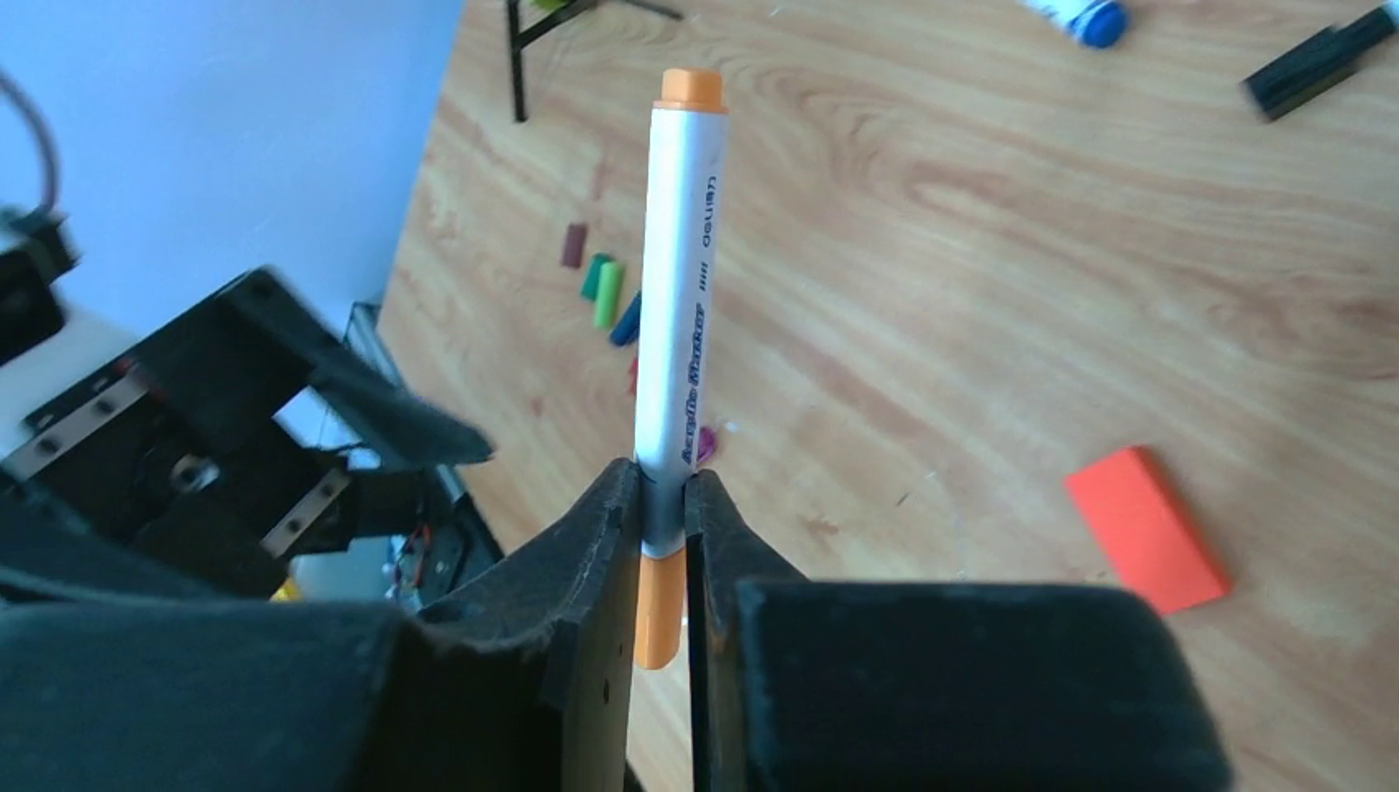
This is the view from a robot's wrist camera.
Edge to edge, how wide is the orange-red block at (x=1134, y=510)?
2.7 cm
Edge to edge, how wide is the pen at (x=687, y=114)?
1.2 cm
What's the real length of the pen at (x=687, y=114), longest dimension?
a. 6.9 cm
b. 4.0 cm
c. 21.2 cm
d. 12.1 cm
d.
the pen at (x=687, y=114) vs the orange-red block at (x=1134, y=510), which is further away
a. the orange-red block
b. the pen
a.
